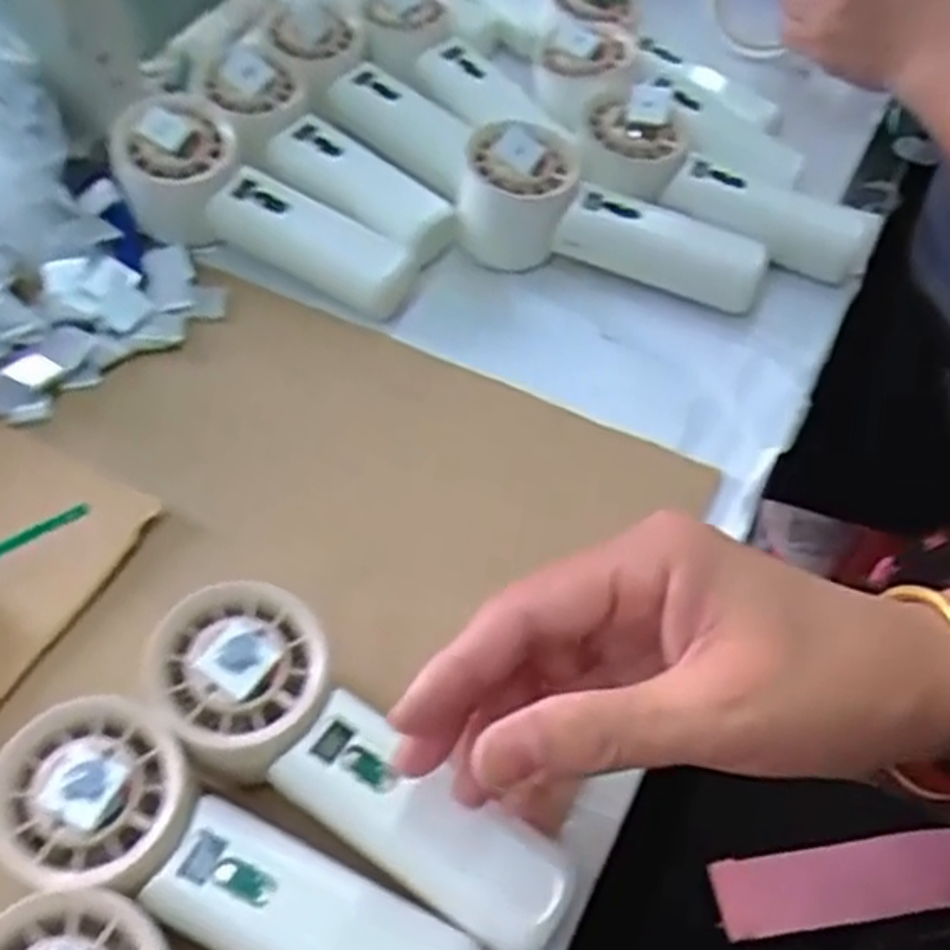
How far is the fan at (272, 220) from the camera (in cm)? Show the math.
Endpoints: (114, 121), (387, 321)
Physical size ≈ 16.9 cm
Size in pixels = √((387 - 114)² + (321 - 121)²) = 338 px
Focal length ≈ 1000 px
Distance from the camera = focal length × physical size / size in pixels = 1000 × 16.9 / 338 = 50.0 cm
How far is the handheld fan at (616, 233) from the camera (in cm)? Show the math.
Endpoints: (457, 192), (766, 253)
Physical size ≈ 15.9 cm
Size in pixels = √((766 - 457)² + (253 - 192)²) = 315 px
Distance from the camera = focal length × physical size / size in pixels = 1000 × 15.9 / 315 = 50.5 cm
